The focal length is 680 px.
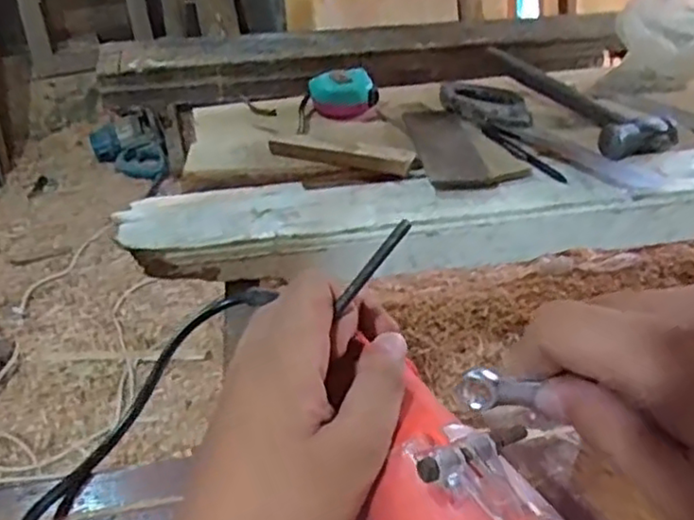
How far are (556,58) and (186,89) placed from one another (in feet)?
1.948

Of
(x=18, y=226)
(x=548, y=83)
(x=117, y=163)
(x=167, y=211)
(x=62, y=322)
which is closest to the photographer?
(x=167, y=211)

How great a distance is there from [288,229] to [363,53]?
52.2 cm

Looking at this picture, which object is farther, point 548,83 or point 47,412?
point 47,412

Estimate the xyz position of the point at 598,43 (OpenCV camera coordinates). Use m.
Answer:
(0.415, -0.358, 1.117)

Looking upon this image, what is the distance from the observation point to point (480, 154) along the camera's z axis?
703 millimetres

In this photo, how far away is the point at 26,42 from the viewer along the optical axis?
1.892 m

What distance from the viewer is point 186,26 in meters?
2.080

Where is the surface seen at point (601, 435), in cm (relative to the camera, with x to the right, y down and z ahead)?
(8.9, 6.1, 23.8)

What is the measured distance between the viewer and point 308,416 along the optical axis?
0.876 feet

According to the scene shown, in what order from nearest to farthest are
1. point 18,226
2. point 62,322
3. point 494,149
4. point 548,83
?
point 494,149
point 548,83
point 62,322
point 18,226

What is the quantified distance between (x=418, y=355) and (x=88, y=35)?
5.266ft

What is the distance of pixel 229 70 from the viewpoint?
999 millimetres

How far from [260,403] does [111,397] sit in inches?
38.21

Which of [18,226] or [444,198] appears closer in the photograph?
[444,198]

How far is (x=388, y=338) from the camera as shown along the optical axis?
31.3 cm

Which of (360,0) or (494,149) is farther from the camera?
(360,0)

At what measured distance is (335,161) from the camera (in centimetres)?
71.2

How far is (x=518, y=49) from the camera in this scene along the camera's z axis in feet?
3.539

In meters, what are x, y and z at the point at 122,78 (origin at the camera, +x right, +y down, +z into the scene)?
(-0.322, -0.261, 0.974)

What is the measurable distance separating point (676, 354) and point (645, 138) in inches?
22.87

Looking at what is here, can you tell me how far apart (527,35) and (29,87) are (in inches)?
57.72

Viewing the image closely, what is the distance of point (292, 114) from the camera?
0.832 m
